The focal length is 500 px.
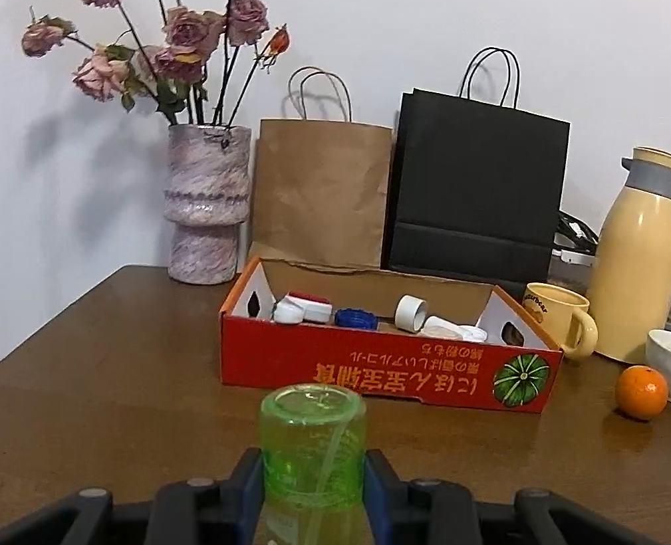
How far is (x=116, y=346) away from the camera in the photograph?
50.1cm

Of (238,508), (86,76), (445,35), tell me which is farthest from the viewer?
(445,35)

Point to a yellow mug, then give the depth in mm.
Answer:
[561, 318], 623 mm

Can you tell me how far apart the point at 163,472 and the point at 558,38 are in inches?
34.89

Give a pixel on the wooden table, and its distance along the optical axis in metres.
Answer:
(52, 427), 0.343 metres

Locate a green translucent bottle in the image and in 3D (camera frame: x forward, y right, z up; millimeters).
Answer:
(312, 480), at (130, -6, -58)

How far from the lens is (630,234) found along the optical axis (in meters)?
0.620

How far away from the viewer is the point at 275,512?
13.2 centimetres

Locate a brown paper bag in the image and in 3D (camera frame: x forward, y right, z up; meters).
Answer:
(322, 191), at (0.758, -0.020, 0.125)

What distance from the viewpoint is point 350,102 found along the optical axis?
2.581 feet

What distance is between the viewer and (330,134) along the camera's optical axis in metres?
0.749

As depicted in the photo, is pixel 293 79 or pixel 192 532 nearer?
pixel 192 532

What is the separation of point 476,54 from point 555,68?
149 millimetres

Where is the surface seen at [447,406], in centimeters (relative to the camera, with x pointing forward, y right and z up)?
(46.1, 11.0, -12.8)

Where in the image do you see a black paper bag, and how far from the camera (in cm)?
[478, 181], 71.4 cm

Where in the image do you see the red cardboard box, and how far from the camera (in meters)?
(385, 371), 0.449 meters

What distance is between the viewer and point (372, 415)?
0.431 m

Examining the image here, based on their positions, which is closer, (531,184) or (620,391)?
(620,391)

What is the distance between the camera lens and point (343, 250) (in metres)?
0.762

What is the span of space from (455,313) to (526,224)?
19.0cm

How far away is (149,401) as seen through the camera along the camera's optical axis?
40.9cm

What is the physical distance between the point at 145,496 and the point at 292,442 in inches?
8.69

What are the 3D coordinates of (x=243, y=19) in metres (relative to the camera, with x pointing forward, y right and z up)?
(0.568, -0.112, 0.326)
